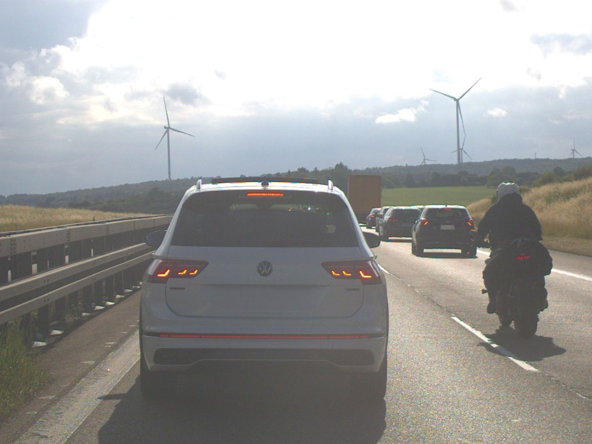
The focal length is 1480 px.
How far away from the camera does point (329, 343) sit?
33.2ft

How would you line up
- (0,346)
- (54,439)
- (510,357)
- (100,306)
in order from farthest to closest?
(100,306) > (510,357) > (0,346) > (54,439)

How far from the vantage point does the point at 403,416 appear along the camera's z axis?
34.2 ft

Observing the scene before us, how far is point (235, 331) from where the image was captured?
1005 cm

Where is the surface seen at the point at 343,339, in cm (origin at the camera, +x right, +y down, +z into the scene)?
(32, 80, 1010)

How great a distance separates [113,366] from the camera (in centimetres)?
1338

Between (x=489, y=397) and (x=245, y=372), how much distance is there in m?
2.35

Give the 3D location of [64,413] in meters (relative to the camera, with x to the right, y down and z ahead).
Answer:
(-1.64, 1.35, 10.49)

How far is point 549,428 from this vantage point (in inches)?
393

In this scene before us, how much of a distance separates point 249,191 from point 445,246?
32590 mm

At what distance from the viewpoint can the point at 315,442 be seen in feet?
30.9

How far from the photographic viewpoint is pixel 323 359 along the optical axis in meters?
10.0

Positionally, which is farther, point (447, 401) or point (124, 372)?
point (124, 372)

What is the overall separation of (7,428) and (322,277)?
2339mm

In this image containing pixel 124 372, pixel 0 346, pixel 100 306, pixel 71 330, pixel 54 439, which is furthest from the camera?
pixel 100 306

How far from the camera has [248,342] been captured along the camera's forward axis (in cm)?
1022

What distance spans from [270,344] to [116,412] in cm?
136

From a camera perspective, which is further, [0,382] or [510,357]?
[510,357]

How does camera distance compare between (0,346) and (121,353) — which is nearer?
(0,346)

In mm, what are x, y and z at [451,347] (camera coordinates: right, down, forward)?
(1624, 1297, 15434)

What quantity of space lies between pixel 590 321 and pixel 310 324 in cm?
947

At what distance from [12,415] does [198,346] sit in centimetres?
136

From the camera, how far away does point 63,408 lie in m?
10.8
